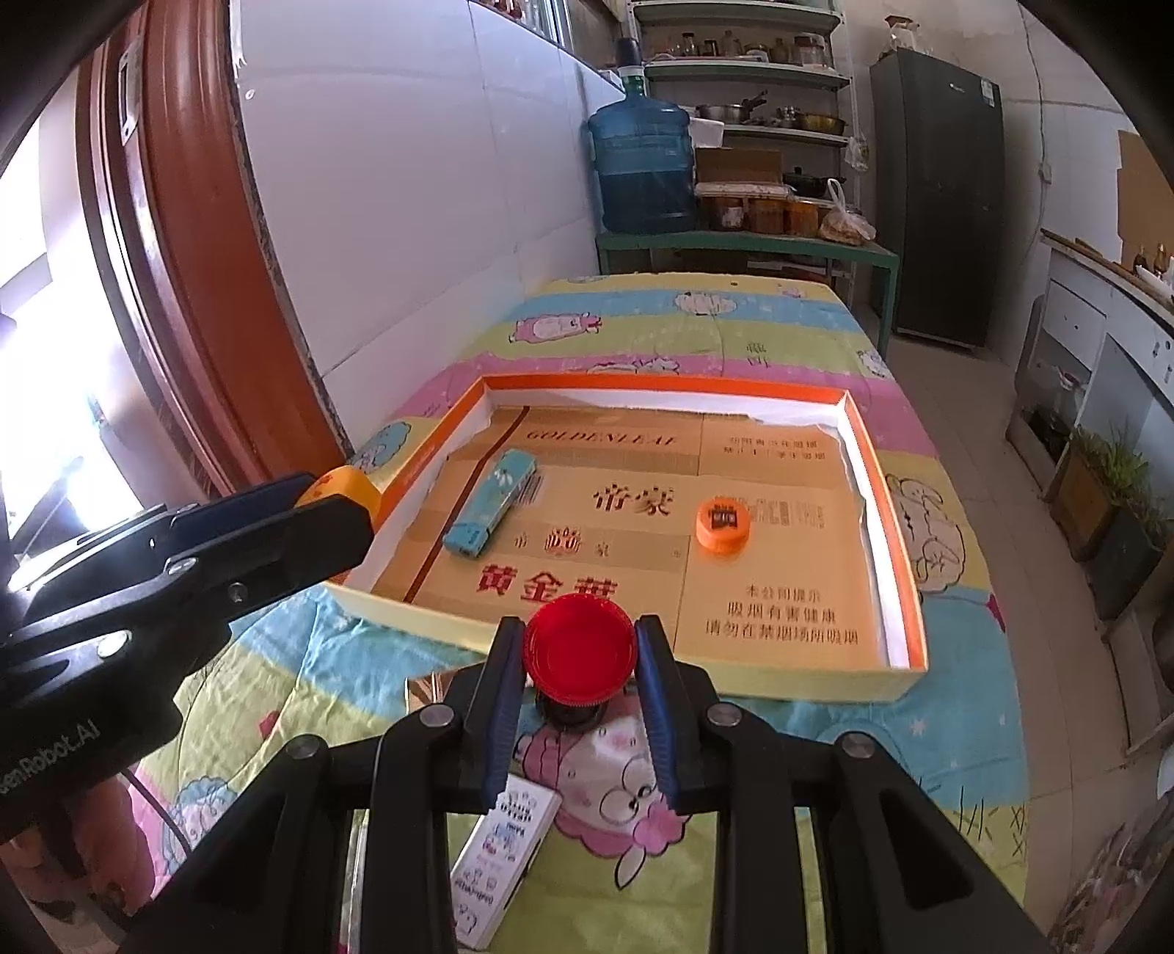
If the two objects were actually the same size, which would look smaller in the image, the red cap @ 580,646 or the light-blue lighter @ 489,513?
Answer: The light-blue lighter.
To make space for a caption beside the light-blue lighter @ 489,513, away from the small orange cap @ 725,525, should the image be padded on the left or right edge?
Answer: Left.
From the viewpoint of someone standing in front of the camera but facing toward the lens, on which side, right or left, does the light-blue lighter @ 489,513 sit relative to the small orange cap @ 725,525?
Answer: Right.
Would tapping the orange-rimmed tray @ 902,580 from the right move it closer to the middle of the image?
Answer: Yes.
